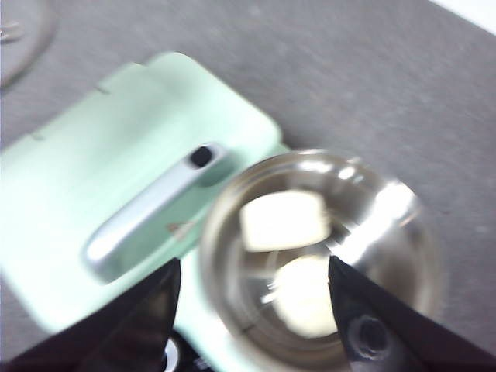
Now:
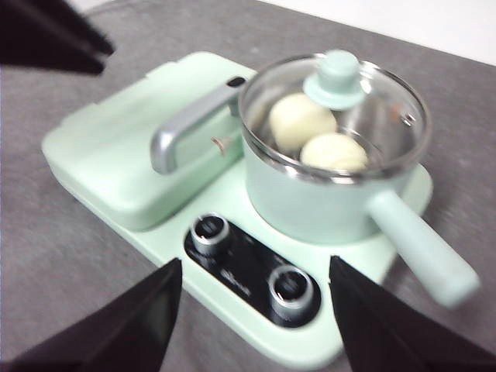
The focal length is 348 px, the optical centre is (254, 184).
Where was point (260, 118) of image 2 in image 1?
[226, 224]
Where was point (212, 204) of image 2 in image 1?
hidden
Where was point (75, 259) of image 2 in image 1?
[24, 324]
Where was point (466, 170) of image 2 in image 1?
[480, 242]
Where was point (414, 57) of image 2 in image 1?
[459, 45]
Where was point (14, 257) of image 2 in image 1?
out of view
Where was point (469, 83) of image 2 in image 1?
out of view
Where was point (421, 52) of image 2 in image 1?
[470, 36]
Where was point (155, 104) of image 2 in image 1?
[106, 148]
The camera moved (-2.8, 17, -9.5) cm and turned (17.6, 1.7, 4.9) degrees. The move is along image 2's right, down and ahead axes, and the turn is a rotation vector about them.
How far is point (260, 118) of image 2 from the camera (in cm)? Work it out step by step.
Same point in image 1: (226, 224)
Lens distortion: small
Corrected for the turn = (226, 224) rotated by (-17.6, -1.7, -4.9) degrees = (221, 343)
Shift in y = 343 - 118 = 225 px
Pixels from centre = 343 - 184 = 159 px
Depth = (focal length * move down - pixels from centre * move ahead) / shift = (348 * 17 - 159 * (-9.5)) / 225 = (5916 - (-1510.5)) / 225 = 7426.5 / 225 = 33.0 cm
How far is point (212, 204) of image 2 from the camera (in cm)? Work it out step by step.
Same point in image 1: hidden, so can't triangulate
Depth: about 34.4 cm
